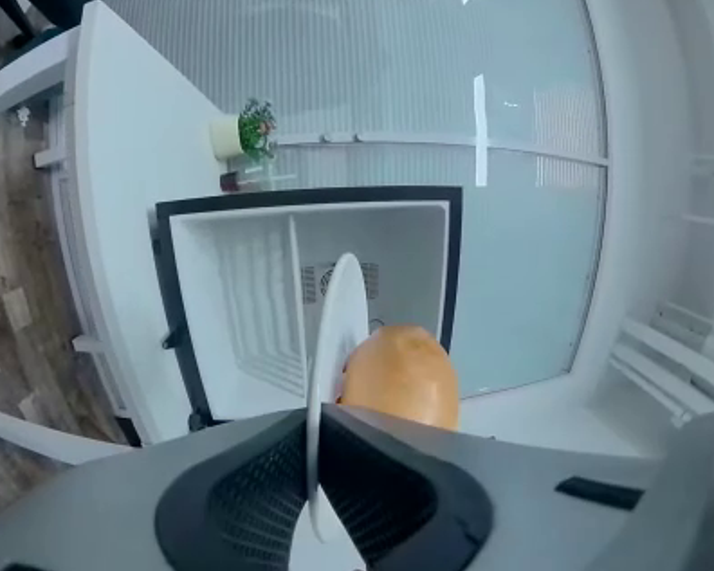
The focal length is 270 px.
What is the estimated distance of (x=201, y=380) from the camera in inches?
15.48

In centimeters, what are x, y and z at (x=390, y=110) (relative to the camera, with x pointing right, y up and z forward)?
(11.5, 54.1, 75.5)

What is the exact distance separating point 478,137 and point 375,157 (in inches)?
14.80

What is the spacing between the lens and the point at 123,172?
0.832 ft

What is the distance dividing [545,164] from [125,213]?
1261 mm

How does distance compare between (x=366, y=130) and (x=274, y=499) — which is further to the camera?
(x=366, y=130)

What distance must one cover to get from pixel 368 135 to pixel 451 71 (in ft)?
1.25

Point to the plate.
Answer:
[334,330]

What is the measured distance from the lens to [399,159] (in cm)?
80.8

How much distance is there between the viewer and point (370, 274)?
603 millimetres

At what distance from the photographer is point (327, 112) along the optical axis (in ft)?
2.38

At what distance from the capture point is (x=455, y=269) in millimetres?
412

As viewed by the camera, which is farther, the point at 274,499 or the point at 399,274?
the point at 399,274

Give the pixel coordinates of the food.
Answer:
(397, 375)

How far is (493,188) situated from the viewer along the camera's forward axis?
0.89m

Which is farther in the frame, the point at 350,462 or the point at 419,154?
the point at 419,154

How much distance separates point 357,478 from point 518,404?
1402 mm

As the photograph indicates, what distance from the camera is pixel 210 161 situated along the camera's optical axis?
1.840ft

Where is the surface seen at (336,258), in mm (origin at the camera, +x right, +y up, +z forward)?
(-44, 58, 579)
